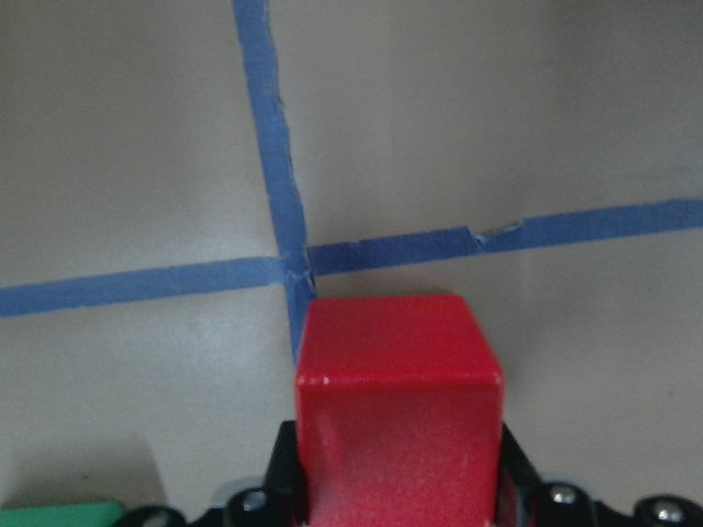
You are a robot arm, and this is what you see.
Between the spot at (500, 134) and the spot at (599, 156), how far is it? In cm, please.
3.0 cm.

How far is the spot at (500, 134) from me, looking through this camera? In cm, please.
14.7 cm.

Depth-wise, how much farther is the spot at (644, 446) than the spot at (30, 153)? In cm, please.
3.4 cm.

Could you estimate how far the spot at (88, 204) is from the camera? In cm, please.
15.3 cm.

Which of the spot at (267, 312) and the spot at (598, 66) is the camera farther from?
The spot at (267, 312).

